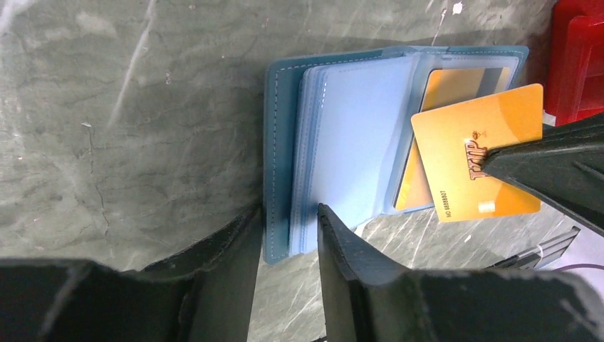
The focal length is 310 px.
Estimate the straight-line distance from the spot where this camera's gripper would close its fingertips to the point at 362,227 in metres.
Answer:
0.077

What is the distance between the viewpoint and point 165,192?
123mm

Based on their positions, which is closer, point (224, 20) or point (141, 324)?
point (141, 324)

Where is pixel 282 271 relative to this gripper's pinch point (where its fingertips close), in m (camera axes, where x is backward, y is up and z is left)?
(-0.038, -0.043, 0.005)

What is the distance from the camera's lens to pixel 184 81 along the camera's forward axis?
0.348 ft

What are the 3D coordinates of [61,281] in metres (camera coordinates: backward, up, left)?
(-0.032, -0.012, 0.025)

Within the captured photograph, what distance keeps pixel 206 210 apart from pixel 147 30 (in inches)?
2.95

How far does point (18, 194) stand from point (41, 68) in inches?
1.65

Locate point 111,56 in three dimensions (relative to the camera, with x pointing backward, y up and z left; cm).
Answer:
(-9.2, 3.5, 5.7)

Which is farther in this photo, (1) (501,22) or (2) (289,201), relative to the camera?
(1) (501,22)

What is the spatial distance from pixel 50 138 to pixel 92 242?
0.044 metres

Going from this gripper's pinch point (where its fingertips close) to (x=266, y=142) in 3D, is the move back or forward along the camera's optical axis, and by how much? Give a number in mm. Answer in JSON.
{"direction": "back", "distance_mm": 27}

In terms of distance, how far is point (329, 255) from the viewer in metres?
0.091

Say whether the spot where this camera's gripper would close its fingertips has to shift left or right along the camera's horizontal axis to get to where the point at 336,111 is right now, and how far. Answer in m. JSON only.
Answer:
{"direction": "right", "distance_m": 0.021}

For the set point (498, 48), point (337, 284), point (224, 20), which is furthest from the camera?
point (498, 48)

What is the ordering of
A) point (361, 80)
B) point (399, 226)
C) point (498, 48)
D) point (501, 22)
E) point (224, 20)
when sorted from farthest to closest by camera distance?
point (399, 226)
point (501, 22)
point (498, 48)
point (361, 80)
point (224, 20)

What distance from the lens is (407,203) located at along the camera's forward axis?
0.623 ft

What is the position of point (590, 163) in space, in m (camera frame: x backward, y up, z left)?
(-0.137, 0.004, -0.130)

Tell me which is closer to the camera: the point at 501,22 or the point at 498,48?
the point at 498,48

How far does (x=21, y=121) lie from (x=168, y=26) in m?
0.051

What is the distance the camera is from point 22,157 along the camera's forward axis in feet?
0.305

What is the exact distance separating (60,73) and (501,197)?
20.3 cm

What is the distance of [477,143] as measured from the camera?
0.509 ft

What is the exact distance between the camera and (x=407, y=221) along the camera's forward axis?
23.5 cm

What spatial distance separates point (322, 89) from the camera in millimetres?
118

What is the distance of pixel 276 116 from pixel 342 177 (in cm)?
5.2

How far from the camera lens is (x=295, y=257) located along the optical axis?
0.613 ft
